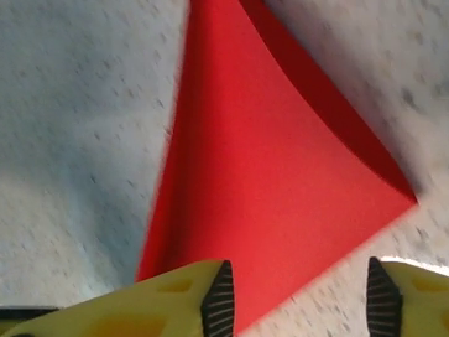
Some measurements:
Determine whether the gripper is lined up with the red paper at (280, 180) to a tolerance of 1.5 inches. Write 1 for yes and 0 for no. 1
